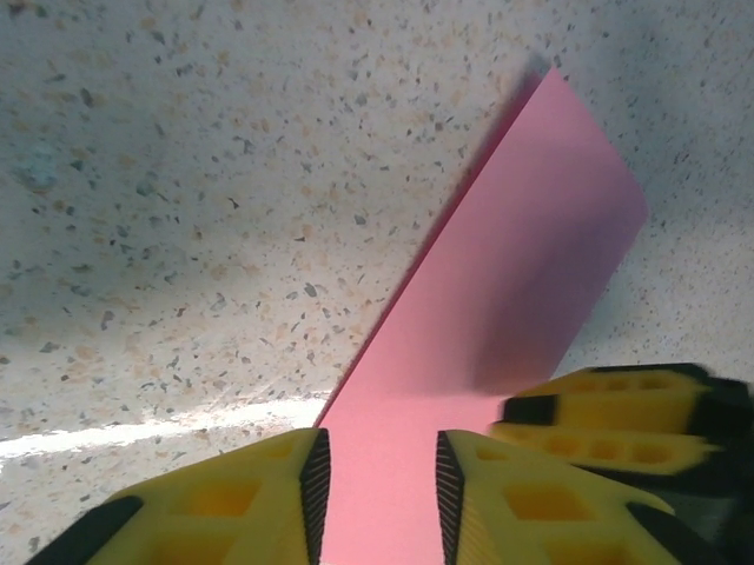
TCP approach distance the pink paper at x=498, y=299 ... 3.6 inches
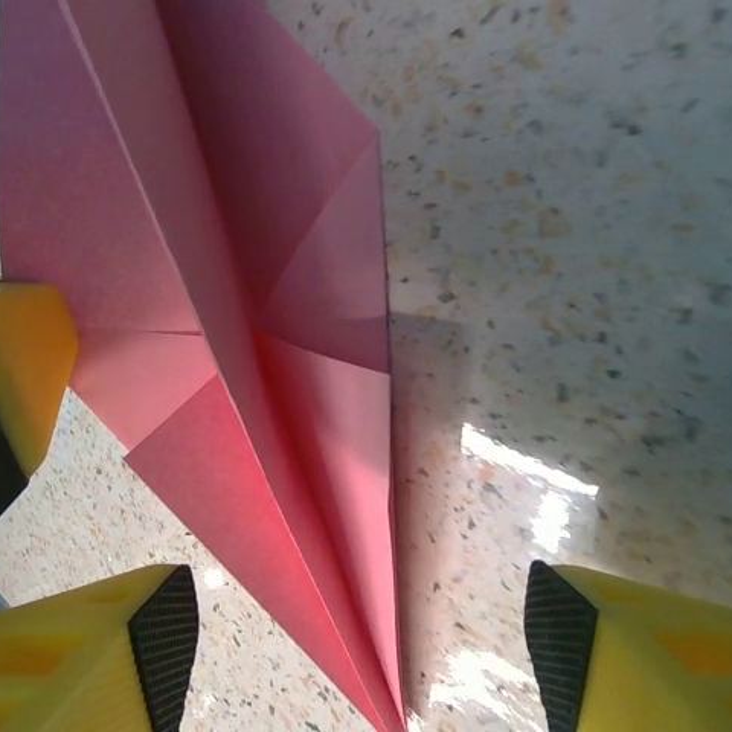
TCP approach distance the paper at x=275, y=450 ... 1.6 inches
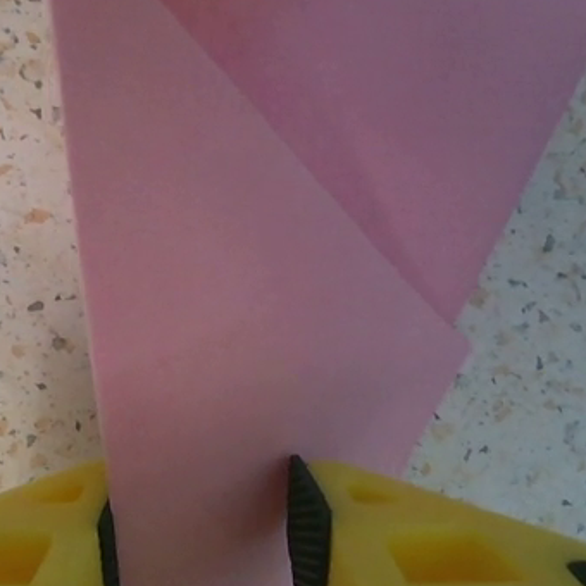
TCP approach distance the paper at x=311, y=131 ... 1.3 inches
